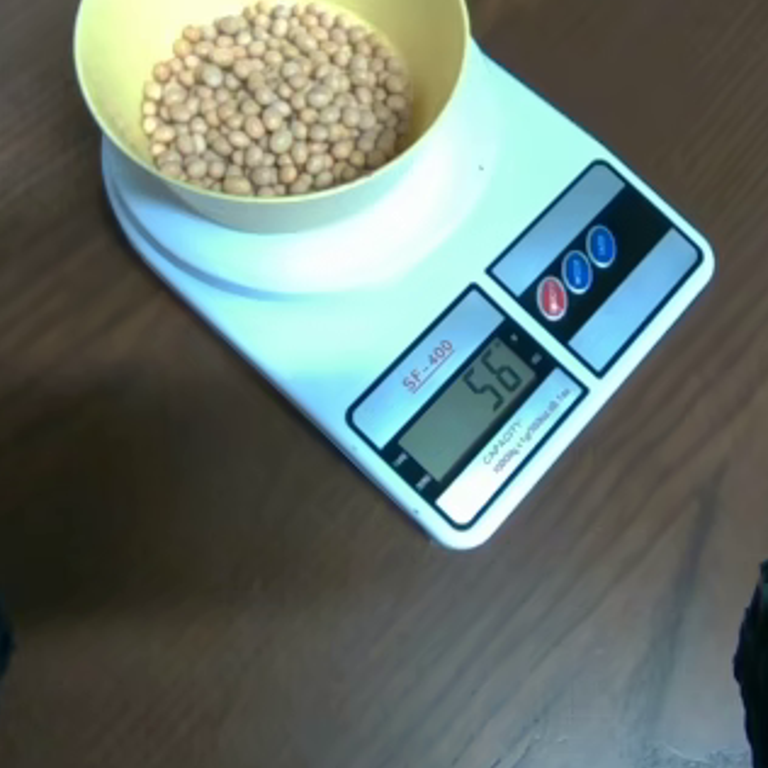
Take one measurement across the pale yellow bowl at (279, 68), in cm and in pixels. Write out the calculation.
Real size ≈ 11.7 cm
Opposite edges: (78, 68), (460, 68)
Size in pixels = 460 − 78 = 382 px
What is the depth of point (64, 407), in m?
0.28
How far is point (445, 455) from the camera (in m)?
0.26
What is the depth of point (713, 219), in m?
0.32
